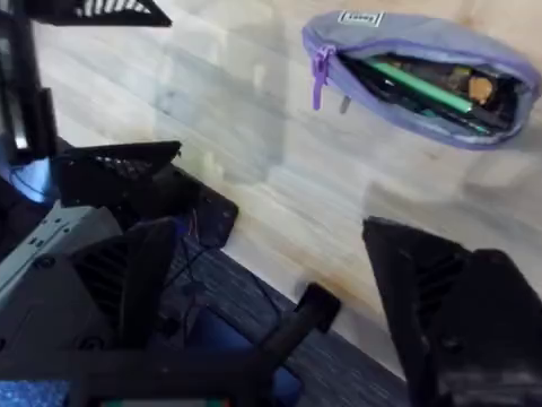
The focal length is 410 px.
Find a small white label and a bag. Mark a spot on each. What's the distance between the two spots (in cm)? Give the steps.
Small white label: at (349, 17), depth ≈ 38.4 cm
Bag: at (357, 43), depth ≈ 35.6 cm
Difference across the image ≈ 3.5 cm
Depth difference = 38.4 - 35.6 = 2.8 cm
Straight-line distance = √(difference across the image² + depth difference²) = √(3.5² + 2.8²) = 4.5 cm
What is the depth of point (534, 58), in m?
0.368
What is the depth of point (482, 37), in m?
0.320
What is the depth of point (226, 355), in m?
0.102
